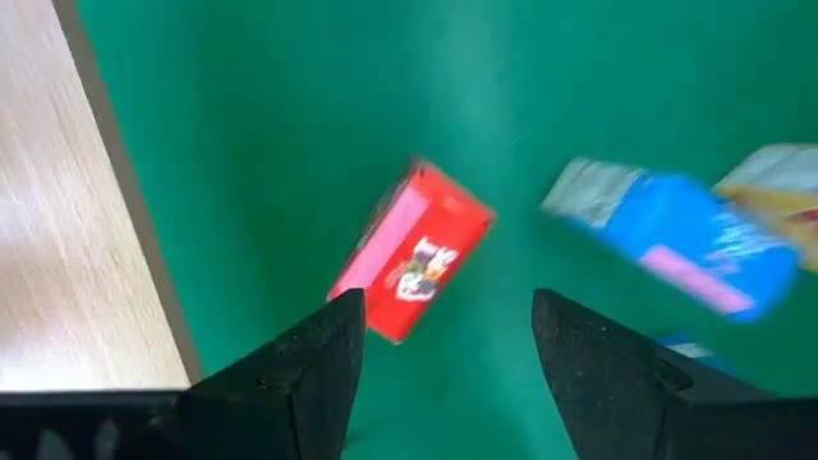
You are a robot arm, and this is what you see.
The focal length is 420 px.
I need the approach-axis distance from the fingertips to the red box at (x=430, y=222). Round it.
~7 centimeters
